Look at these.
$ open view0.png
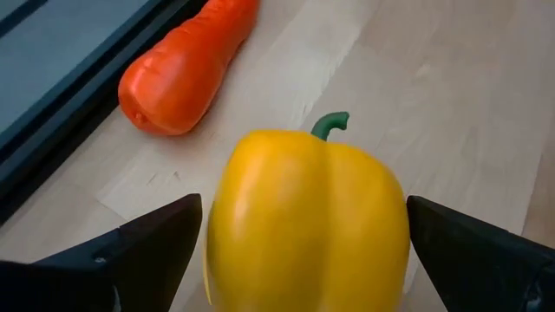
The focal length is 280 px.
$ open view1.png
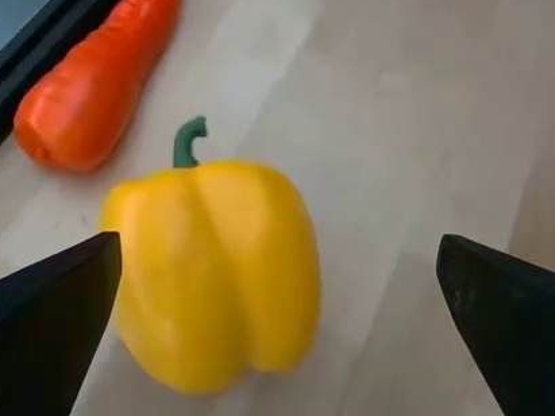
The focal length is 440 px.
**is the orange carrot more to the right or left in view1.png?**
left

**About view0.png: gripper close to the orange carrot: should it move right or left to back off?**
right

